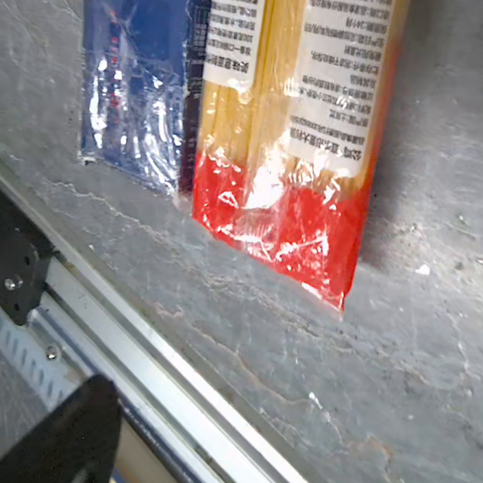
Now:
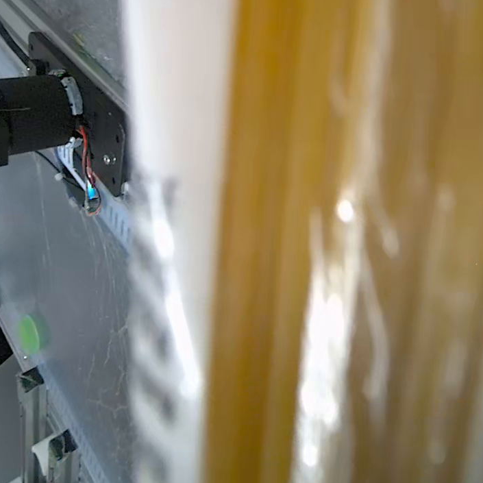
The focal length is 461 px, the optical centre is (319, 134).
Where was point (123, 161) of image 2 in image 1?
[33, 286]
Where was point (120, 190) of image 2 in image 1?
[25, 318]
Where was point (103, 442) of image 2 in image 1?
out of view
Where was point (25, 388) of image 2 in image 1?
out of view
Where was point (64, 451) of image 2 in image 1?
out of view
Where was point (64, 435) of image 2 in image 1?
out of view
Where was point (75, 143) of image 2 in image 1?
out of view
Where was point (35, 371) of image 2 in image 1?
out of view
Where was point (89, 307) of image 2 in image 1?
out of view
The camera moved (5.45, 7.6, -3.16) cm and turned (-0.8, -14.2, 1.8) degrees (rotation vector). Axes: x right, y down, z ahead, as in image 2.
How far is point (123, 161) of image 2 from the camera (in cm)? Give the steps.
Match in image 1: (33, 286)
Lens distortion: small, but non-square pixels can throw off triangulation
Estimated depth: about 38.8 cm
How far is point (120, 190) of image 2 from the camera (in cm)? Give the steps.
Match in image 1: (25, 318)
Lens distortion: small, but non-square pixels can throw off triangulation
Estimated depth: about 39.8 cm
